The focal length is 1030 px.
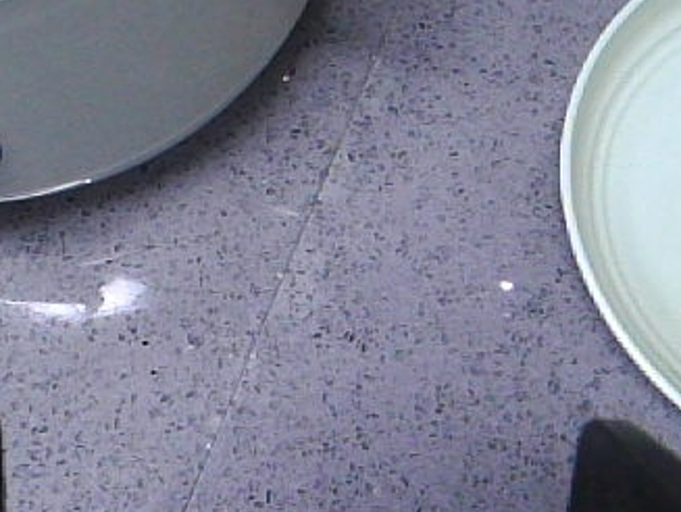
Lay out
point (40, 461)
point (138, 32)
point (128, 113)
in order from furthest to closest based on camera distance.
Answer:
point (40, 461) → point (128, 113) → point (138, 32)

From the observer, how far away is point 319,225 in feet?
1.191

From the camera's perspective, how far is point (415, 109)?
379 millimetres

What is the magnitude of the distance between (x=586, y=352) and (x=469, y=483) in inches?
2.35

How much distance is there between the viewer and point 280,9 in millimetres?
326

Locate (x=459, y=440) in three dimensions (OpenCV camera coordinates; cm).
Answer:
(3.9, 6.1, 34.1)

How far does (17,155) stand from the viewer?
296mm

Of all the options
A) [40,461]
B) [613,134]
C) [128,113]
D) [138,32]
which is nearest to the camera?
[138,32]

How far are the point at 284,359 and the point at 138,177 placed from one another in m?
0.084

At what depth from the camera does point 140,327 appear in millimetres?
349

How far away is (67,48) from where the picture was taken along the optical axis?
264mm

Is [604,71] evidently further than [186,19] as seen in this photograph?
Yes

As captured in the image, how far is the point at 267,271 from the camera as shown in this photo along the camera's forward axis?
357 millimetres

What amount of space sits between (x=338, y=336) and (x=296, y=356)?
0.016 metres

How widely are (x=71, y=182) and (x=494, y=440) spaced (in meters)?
0.160

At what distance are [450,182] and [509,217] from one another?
2.4 cm

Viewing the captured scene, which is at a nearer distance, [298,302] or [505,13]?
[298,302]

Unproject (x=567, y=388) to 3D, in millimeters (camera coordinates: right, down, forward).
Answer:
(76, 44, 347)

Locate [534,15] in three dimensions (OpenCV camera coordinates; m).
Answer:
(0.074, -0.091, 0.393)

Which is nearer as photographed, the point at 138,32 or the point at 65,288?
the point at 138,32

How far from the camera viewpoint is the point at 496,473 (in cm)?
33.8

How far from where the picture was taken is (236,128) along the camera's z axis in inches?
14.70

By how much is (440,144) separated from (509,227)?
3.9 centimetres
